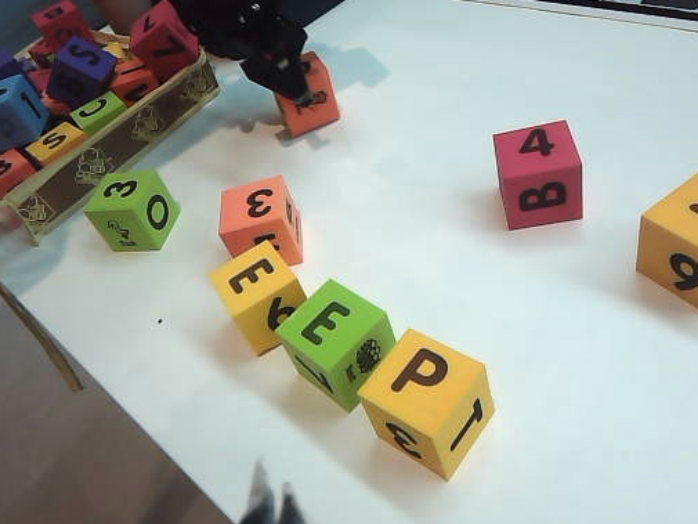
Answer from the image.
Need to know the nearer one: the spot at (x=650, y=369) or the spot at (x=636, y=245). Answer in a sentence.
When the spot at (x=650, y=369) and the spot at (x=636, y=245) are compared by distance to the camera, the closer is the spot at (x=650, y=369).
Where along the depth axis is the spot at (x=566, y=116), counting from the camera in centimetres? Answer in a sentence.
The range from the camera to the spot at (x=566, y=116) is 52.9 cm.
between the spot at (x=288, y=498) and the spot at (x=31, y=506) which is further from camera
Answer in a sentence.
Out of the spot at (x=288, y=498) and the spot at (x=31, y=506), the one further from the camera is the spot at (x=31, y=506).
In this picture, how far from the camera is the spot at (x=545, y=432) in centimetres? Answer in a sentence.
Measured from the camera, the spot at (x=545, y=432) is 35.3 cm away.
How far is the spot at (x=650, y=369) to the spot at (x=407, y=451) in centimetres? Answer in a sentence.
The straight-line distance between the spot at (x=650, y=369) and the spot at (x=407, y=451) is 14.5 cm.
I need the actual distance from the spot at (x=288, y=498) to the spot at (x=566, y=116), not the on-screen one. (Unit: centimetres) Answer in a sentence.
The distance from the spot at (x=288, y=498) to the spot at (x=566, y=116) is 37.4 cm.
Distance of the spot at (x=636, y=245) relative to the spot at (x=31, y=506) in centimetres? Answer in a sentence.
A string stretched from the spot at (x=31, y=506) to the spot at (x=636, y=245) would measure 131.1 cm.
